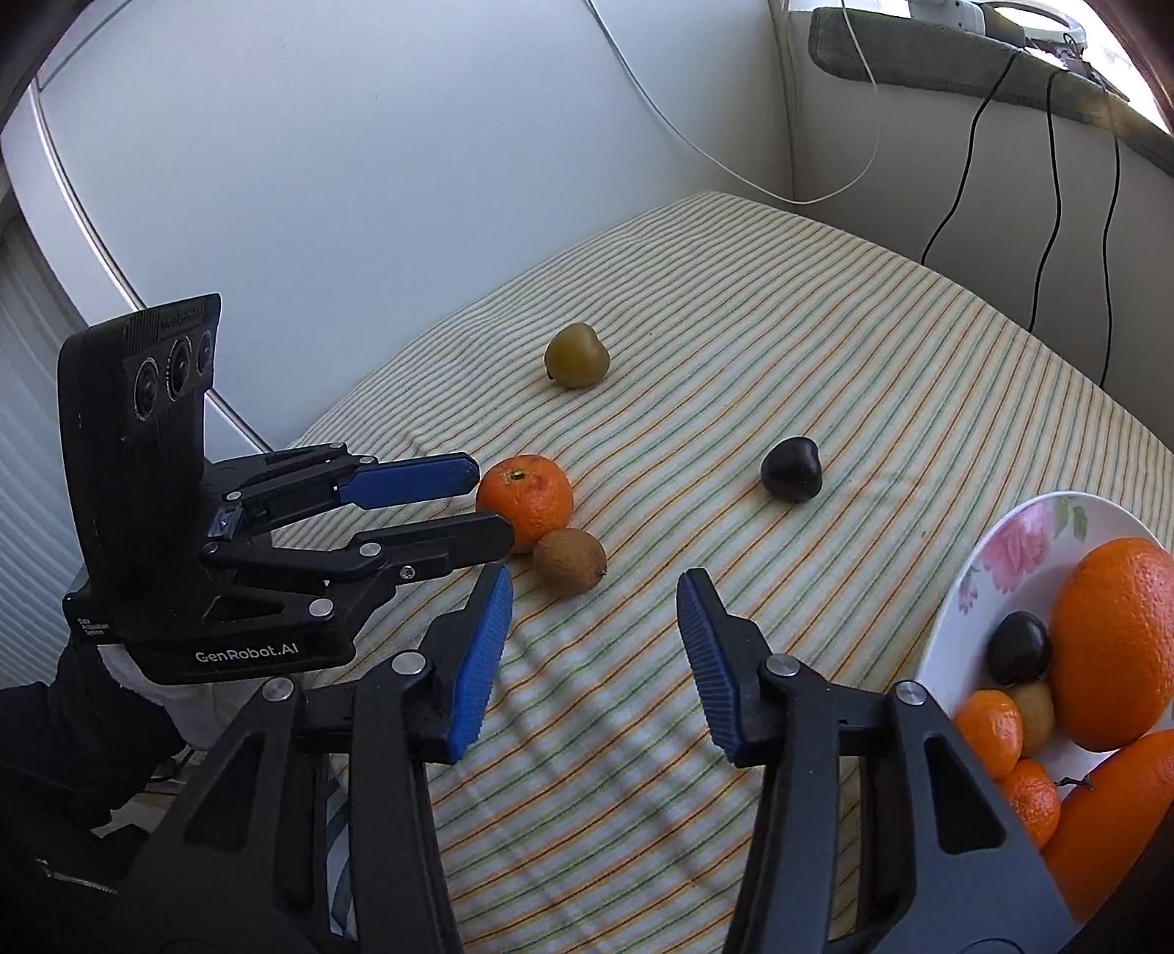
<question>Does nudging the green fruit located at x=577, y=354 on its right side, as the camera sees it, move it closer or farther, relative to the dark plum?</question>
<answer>farther</answer>
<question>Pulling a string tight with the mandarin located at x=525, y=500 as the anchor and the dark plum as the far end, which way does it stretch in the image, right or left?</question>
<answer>right</answer>
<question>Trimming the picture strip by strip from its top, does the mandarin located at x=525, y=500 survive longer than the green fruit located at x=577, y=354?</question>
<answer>yes</answer>
